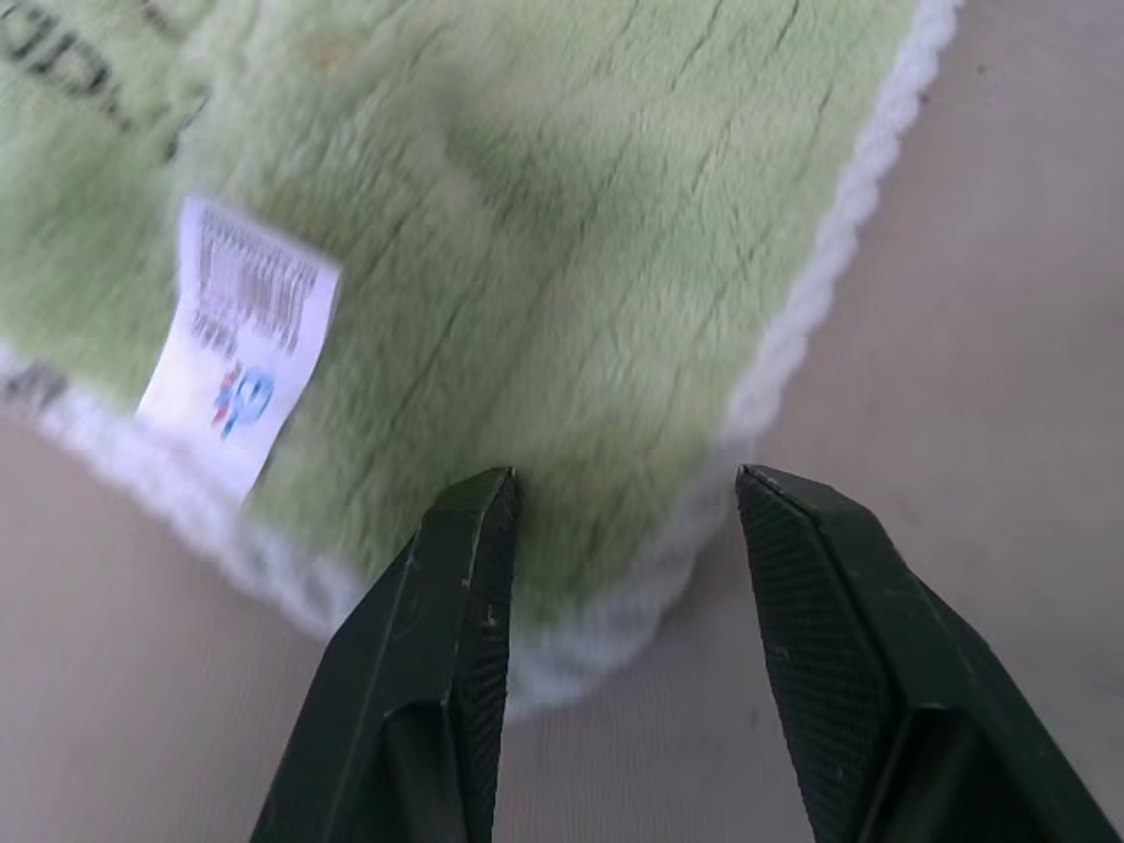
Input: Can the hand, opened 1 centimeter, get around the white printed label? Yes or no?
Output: No.
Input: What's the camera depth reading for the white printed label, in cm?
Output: 9.4 centimeters.
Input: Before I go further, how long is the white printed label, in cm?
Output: 3.4 centimeters.
